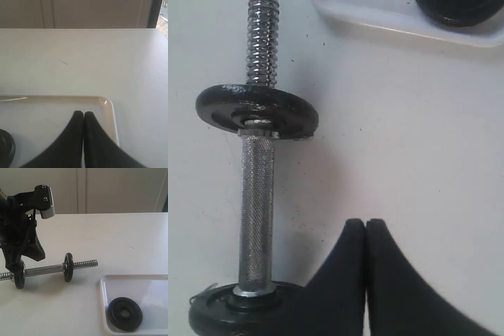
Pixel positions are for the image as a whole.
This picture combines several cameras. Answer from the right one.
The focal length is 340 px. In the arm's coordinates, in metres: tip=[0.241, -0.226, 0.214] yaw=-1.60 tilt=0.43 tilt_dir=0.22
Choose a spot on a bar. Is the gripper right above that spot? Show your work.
Bar: pixel (257, 202)
Spot straight below the gripper: (385, 199)
Error right in the picture ≈ -0.095 m
Error up in the picture ≈ 0.001 m
Picture right, in the arm's axes = (cos(yaw), sin(yaw)) = (cos(-1.60), sin(-1.60)) = (-0.029, -1.000)
Picture up, in the arm's axes = (-sin(yaw), cos(yaw)) = (1.000, -0.029)
Move = error right × picture right + error up × picture up = -0.095 × (-0.029, -1.000) + 0.001 × (1.000, -0.029) = (0.004, 0.095) m
Target = tip + move = (0.241, -0.226) + (0.004, 0.095) = (0.245, -0.131) m
Distance to move = √(0.004² + 0.095²) = 0.095 m
Lined up (within 0.02 m)? 0.095 ≥ 0.02, so no
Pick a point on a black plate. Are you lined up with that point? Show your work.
Black plate: pixel (459, 10)
Spot straight below the gripper: (385, 199)
Error right in the picture ≈ 0.064 m
Error up in the picture ≈ 0.164 m
Picture right, in the arm's axes = (cos(yaw), sin(yaw)) = (cos(-1.60), sin(-1.60)) = (-0.029, -1.000)
Picture up, in the arm's axes = (-sin(yaw), cos(yaw)) = (1.000, -0.029)
Move = error right × picture right + error up × picture up = 0.064 × (-0.029, -1.000) + 0.164 × (1.000, -0.029) = (0.162, -0.069) m
Target = tip + move = (0.241, -0.226) + (0.162, -0.069) = (0.403, -0.295) m
Distance to move = √(0.162² + (-0.069)²) = 0.176 m
Lined up (within 0.02 m)? 0.176 ≥ 0.02, so no
